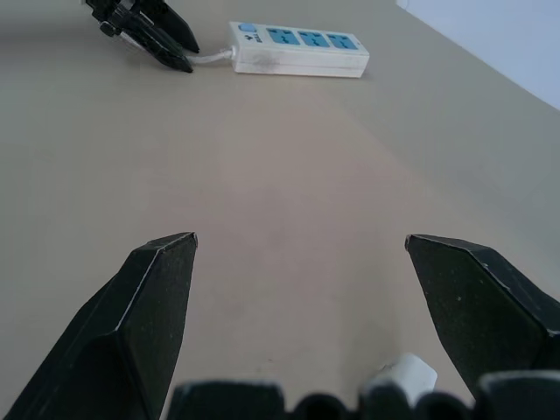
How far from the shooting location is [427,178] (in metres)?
0.331

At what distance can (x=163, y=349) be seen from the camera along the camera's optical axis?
0.073 m

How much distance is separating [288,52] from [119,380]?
1.215 feet

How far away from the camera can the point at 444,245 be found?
0.270ft

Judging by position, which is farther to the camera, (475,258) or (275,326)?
(275,326)

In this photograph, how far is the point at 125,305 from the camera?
61mm

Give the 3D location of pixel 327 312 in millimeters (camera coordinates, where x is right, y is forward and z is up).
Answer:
(33, 215, -65)

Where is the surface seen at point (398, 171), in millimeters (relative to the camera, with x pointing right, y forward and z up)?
(118, 331, 37)

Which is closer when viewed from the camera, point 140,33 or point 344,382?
point 344,382

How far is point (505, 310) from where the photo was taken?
0.063 metres

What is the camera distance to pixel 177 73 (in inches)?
13.96

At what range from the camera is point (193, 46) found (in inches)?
14.67

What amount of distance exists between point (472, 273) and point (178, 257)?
0.068 m

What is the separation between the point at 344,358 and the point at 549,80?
538 mm

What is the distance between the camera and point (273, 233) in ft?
0.823

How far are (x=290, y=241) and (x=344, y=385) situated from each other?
99 millimetres

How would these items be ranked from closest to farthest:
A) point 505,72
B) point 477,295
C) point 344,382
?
point 477,295 → point 344,382 → point 505,72

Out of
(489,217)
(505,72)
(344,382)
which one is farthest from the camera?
(505,72)

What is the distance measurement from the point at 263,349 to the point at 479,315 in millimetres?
144

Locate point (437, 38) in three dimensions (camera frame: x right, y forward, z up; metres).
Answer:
(0.279, 0.586, 0.295)

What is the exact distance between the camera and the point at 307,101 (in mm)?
373

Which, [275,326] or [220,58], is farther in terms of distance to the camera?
[220,58]
